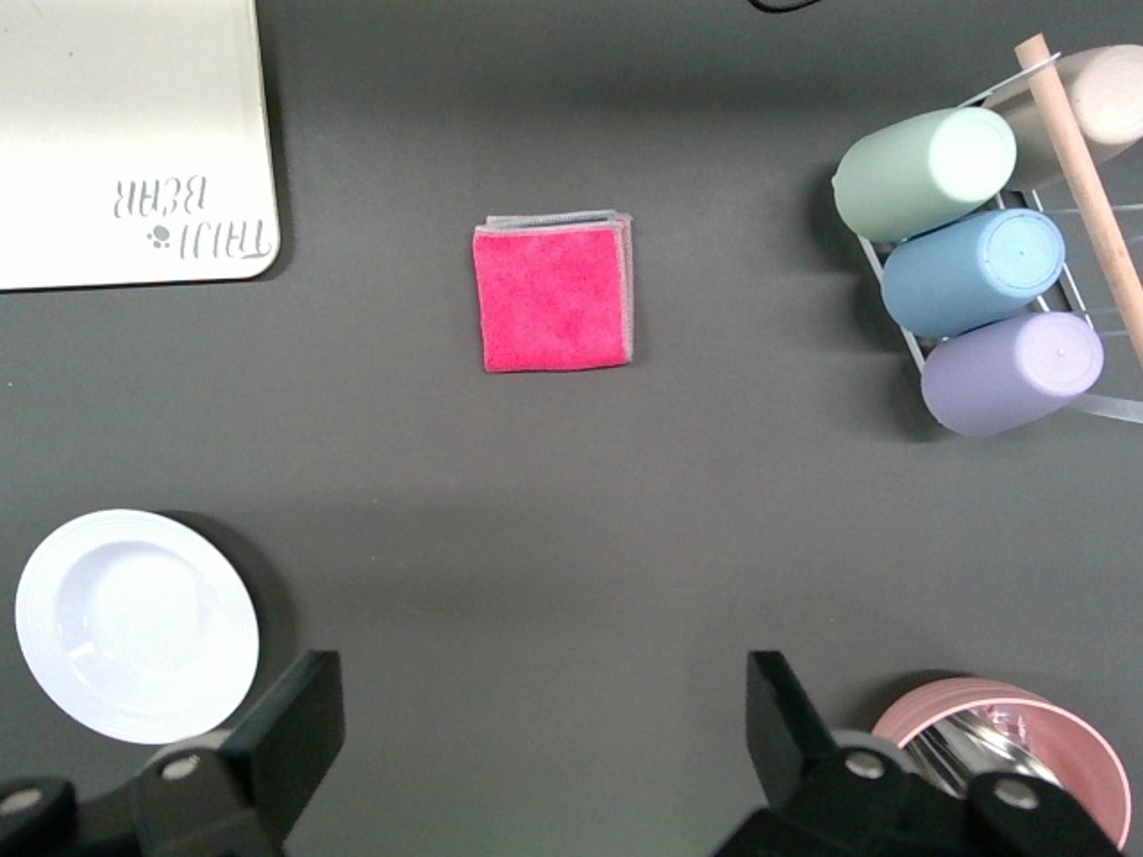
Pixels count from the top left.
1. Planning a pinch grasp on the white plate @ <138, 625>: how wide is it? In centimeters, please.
I'd put it at 22.5 cm.
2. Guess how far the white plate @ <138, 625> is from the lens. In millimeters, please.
638 mm from the camera.
